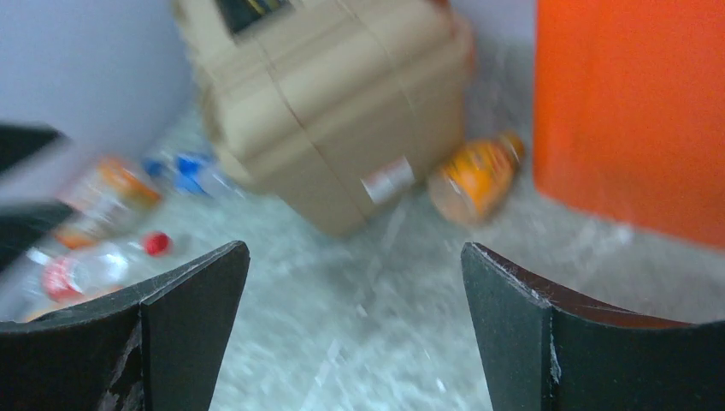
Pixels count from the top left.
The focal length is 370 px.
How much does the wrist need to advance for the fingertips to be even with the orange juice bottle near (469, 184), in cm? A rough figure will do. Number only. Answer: 17
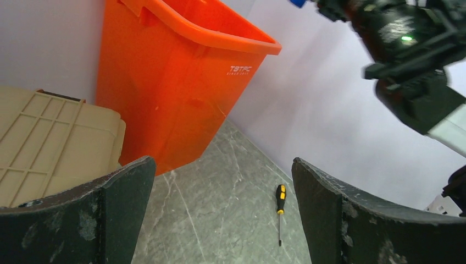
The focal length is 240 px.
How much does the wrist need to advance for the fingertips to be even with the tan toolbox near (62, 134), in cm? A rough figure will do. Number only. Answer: 10
